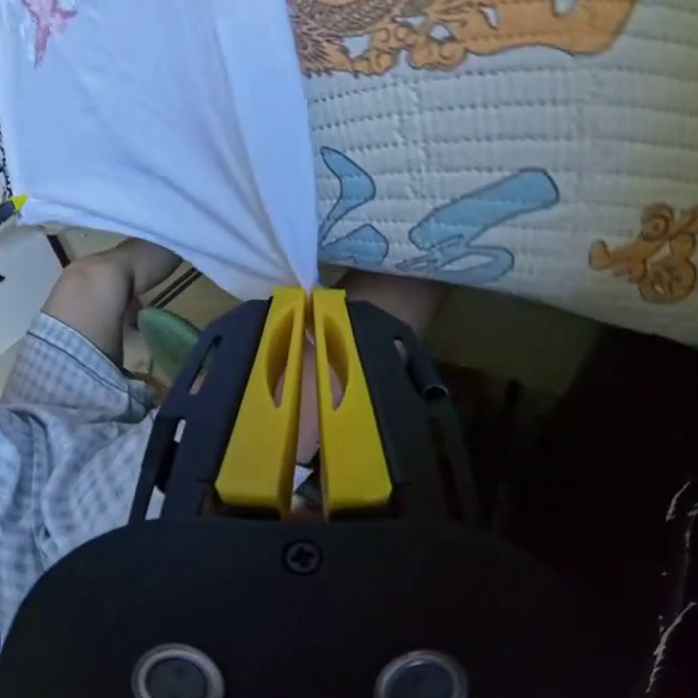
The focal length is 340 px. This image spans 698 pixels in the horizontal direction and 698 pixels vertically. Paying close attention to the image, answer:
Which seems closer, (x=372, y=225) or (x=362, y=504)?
(x=362, y=504)

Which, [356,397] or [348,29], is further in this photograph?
[348,29]

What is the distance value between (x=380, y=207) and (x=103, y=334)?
53.6 centimetres

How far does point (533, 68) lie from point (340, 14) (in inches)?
3.45

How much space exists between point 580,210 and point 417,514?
0.142 metres

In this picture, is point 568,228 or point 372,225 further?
point 372,225

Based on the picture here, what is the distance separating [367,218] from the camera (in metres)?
0.180

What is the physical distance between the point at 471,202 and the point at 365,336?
0.315ft

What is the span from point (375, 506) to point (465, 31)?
0.527 ft

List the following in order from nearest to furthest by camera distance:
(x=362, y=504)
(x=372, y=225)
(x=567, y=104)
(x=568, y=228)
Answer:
(x=362, y=504) < (x=567, y=104) < (x=568, y=228) < (x=372, y=225)

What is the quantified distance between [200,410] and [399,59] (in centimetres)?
15.3

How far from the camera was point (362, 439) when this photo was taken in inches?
2.92

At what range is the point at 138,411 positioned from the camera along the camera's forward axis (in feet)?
1.524

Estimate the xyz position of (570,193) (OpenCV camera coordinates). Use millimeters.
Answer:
(99, -63, 120)

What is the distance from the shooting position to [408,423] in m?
0.078

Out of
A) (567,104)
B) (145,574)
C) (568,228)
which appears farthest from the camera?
(568,228)

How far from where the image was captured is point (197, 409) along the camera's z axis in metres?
0.075

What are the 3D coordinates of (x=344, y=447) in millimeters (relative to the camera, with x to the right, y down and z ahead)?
(-1, 21, 72)

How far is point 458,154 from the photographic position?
0.131 meters

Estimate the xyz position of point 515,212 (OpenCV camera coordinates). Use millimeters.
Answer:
(79, -60, 140)

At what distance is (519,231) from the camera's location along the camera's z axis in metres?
0.146

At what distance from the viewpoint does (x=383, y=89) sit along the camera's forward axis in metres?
0.122

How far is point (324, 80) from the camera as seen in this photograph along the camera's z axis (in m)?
0.129
